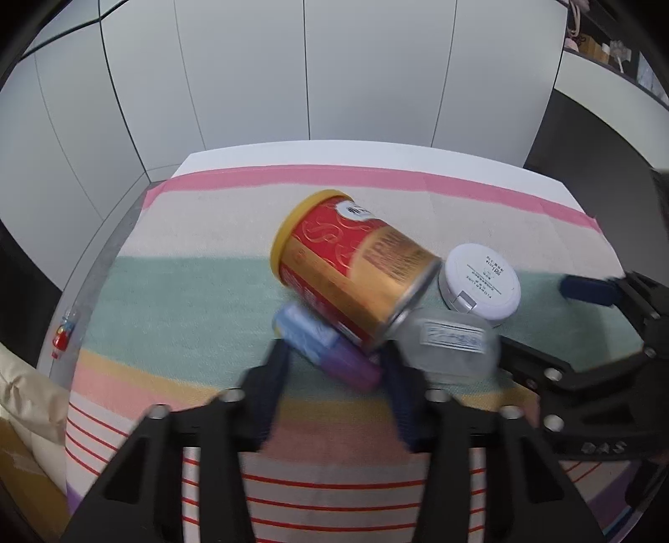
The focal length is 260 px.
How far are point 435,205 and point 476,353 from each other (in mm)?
132

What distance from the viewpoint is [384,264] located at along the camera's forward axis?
0.304 feet

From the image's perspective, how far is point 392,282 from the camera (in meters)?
0.090

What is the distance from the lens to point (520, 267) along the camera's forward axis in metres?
0.160

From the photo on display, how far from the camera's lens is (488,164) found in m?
0.248

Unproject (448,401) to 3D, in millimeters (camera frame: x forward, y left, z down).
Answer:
(73, -38, 40)

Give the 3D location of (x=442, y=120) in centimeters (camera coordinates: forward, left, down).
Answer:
(73.2, -39.7, -58.6)

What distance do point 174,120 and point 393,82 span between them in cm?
88.8

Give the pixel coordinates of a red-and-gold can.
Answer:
(356, 272)

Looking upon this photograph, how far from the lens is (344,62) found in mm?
604

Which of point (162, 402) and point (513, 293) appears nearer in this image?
point (162, 402)

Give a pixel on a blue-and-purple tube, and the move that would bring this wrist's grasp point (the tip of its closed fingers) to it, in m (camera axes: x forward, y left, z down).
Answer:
(326, 347), offset (-0.021, 0.002, -0.007)

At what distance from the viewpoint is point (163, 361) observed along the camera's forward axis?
0.393ft

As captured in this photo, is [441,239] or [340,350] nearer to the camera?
[340,350]

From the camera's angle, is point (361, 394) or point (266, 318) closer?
point (361, 394)

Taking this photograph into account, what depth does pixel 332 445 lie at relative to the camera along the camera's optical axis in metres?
0.101

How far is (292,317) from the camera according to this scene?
11.8cm

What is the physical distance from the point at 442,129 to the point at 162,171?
4.231 feet

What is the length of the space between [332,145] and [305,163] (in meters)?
0.049
